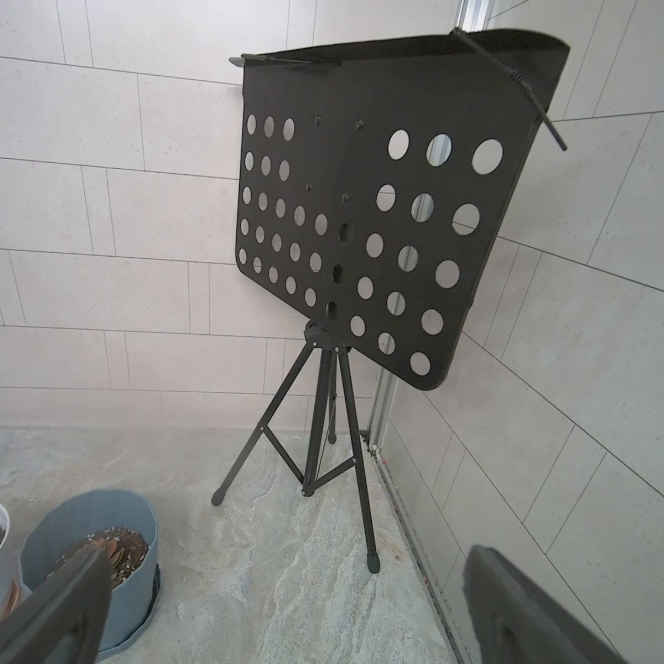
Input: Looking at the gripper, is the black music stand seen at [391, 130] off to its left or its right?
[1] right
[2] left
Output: 1
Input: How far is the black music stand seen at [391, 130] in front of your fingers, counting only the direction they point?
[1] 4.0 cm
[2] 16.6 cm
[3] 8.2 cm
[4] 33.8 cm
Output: 4
